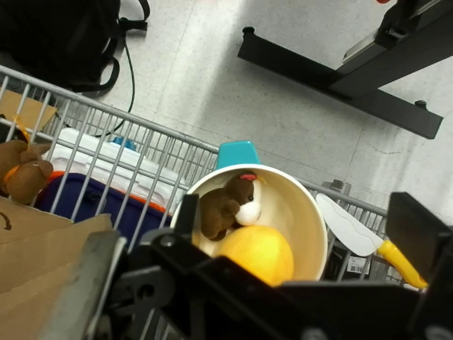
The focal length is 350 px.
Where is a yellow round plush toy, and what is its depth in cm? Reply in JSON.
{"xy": [259, 255], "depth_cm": 26.9}
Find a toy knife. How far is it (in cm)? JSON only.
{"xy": [351, 232], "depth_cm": 32.9}
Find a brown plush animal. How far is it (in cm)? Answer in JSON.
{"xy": [219, 212], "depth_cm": 28.1}
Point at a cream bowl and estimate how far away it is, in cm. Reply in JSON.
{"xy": [302, 212], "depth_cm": 28.3}
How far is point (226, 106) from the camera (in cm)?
104.0
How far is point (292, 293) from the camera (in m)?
0.094
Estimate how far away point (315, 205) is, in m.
0.268
